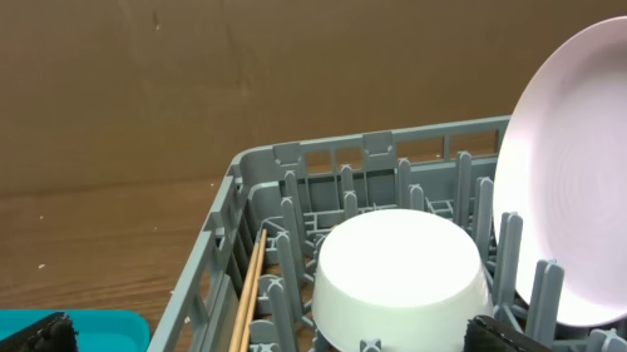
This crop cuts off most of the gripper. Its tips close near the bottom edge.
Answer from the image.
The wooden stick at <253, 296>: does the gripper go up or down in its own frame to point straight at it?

down

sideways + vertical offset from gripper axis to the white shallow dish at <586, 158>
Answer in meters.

right: 0.205m, down: 0.020m

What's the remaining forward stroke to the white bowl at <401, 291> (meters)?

0.111m

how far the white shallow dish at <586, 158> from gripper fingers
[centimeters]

27.1cm

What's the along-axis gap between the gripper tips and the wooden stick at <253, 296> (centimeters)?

21.0cm

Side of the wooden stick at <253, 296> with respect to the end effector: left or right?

left

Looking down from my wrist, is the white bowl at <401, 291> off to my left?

no

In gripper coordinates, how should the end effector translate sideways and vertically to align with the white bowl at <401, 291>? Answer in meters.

right: 0.074m, down: 0.075m

